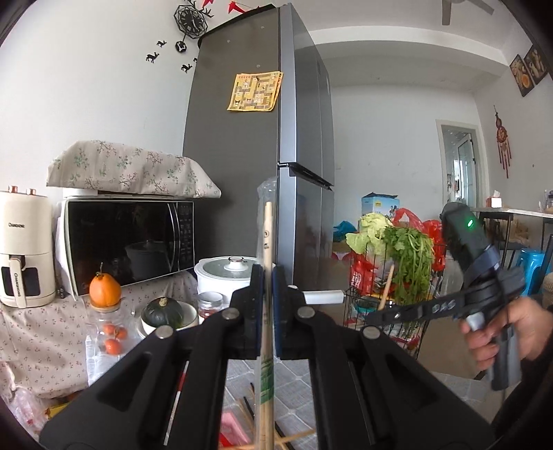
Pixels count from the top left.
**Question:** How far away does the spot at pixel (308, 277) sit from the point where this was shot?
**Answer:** Approximately 37 in.

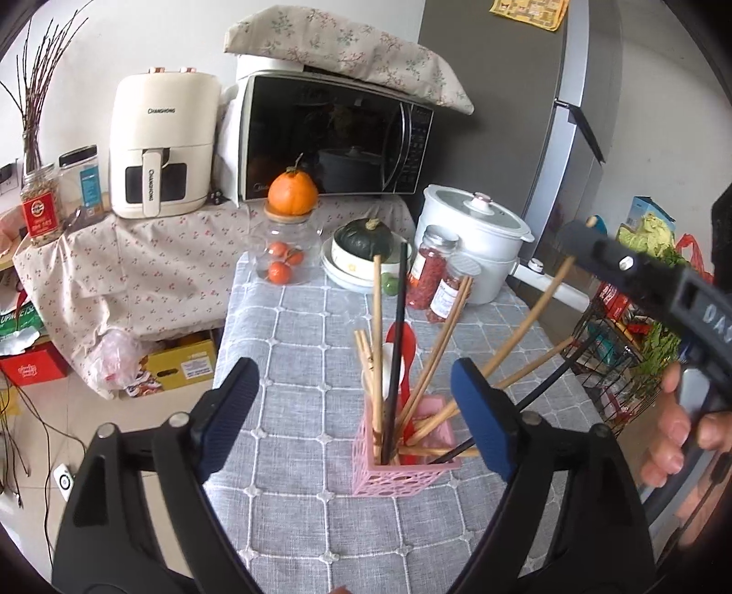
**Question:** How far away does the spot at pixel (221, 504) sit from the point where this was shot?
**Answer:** Approximately 7 in.

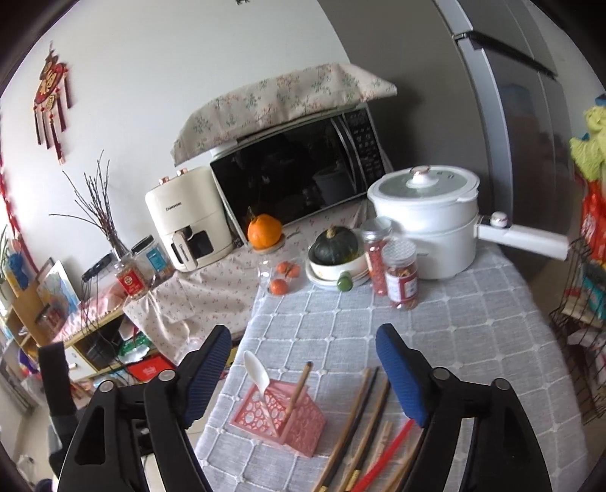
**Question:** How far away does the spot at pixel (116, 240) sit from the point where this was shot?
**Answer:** Approximately 28 in.

